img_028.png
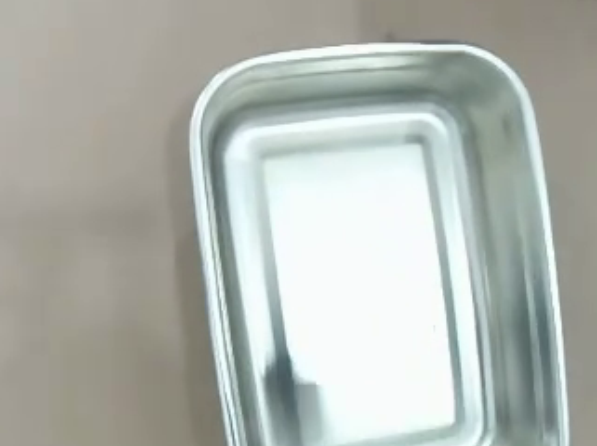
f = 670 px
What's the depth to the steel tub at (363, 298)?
0.283 meters
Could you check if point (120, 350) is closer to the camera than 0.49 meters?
yes
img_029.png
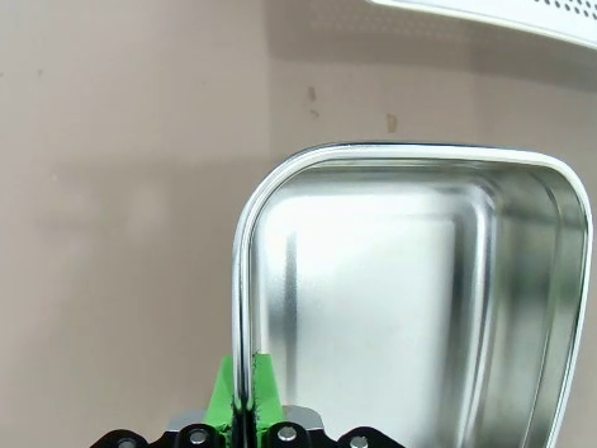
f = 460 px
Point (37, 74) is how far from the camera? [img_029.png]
0.275 meters
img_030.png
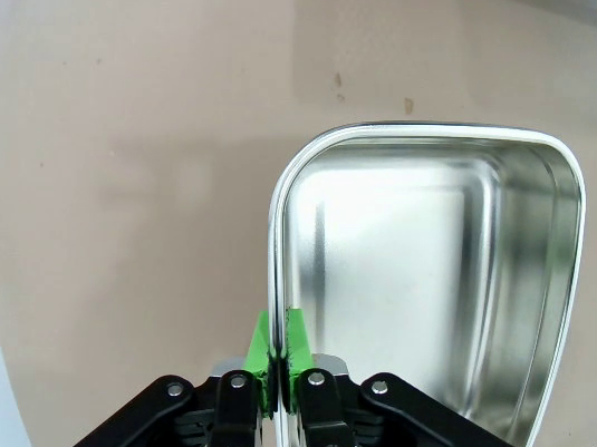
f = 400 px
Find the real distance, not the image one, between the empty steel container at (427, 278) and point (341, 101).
0.148 meters
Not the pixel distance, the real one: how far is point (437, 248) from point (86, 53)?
0.317 meters
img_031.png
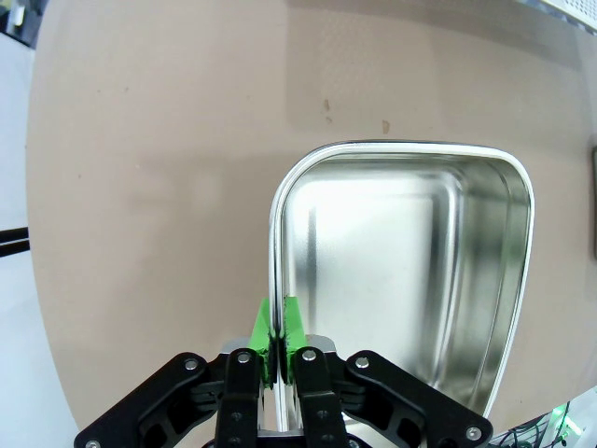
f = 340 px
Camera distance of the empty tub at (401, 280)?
0.301 meters
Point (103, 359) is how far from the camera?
0.308 meters
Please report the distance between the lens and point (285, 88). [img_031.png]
0.286 meters
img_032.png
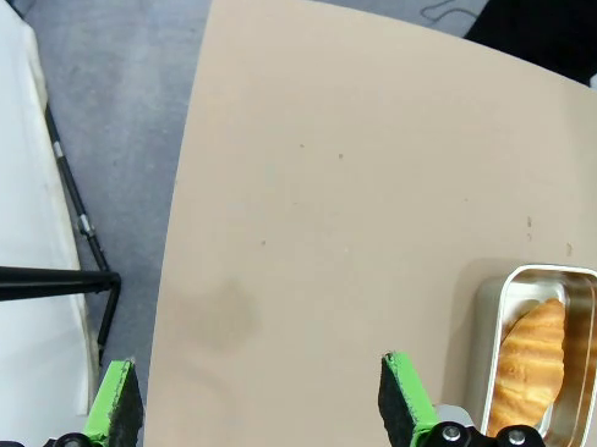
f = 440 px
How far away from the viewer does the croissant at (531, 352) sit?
0.333 meters
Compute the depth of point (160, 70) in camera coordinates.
1.268 meters
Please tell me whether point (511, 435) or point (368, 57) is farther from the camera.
point (368, 57)
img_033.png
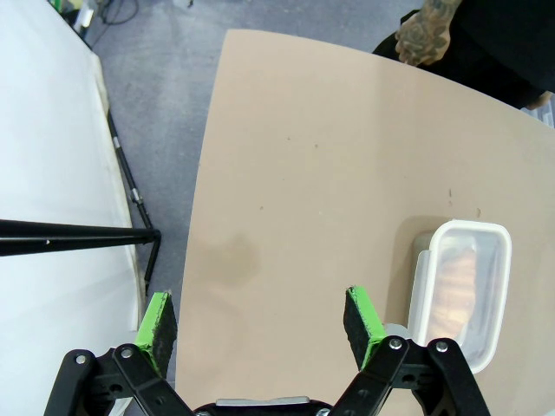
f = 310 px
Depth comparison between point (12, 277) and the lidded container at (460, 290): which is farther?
point (12, 277)
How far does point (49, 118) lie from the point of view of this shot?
0.778 meters
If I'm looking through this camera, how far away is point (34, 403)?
0.452 meters
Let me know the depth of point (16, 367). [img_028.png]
0.269 meters
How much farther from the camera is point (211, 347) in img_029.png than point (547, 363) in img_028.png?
0.054 meters
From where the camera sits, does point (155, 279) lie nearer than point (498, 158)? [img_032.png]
no
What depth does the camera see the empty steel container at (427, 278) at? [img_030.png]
0.297 meters
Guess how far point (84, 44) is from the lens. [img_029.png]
0.279 meters
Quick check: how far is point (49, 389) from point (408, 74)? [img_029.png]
0.343 meters
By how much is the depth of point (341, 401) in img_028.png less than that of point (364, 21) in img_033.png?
1.068 meters
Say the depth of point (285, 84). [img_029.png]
0.298 meters
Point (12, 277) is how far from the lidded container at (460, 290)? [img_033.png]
0.824 meters
